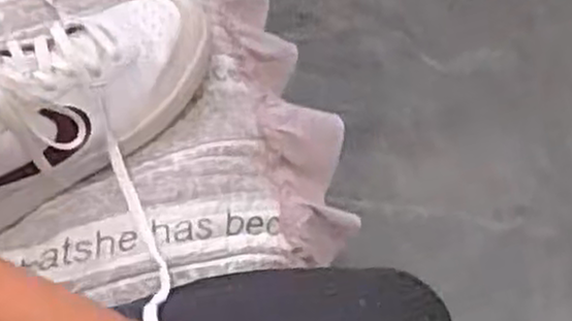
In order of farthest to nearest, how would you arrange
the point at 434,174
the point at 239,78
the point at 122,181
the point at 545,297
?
1. the point at 434,174
2. the point at 545,297
3. the point at 239,78
4. the point at 122,181

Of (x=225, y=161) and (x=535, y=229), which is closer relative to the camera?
(x=225, y=161)

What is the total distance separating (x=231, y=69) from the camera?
0.603 m

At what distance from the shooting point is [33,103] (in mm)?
459

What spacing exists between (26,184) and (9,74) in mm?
73

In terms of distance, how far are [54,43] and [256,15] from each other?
8.84 inches

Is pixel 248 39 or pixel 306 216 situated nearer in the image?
pixel 306 216

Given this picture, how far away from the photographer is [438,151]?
116.5 centimetres

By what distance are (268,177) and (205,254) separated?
0.086 m

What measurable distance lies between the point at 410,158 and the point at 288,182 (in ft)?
2.025

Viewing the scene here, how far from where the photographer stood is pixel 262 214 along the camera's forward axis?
0.530 metres

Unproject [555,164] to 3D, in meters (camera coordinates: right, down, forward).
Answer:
(0.386, 0.006, 1.115)

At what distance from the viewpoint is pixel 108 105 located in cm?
51.7

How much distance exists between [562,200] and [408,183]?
0.212m

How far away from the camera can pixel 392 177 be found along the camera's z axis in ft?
3.733

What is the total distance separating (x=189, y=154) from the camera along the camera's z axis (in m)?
0.537

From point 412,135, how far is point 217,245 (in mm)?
711

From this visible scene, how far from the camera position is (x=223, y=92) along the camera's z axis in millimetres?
586

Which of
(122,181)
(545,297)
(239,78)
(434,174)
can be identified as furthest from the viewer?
(434,174)

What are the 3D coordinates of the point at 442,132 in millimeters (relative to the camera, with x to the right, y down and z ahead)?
(236, -42, 1174)

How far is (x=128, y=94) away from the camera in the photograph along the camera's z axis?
1.709 ft

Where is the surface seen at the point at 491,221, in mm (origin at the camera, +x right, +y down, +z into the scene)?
(274, 81, 1038)

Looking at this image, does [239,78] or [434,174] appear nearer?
[239,78]
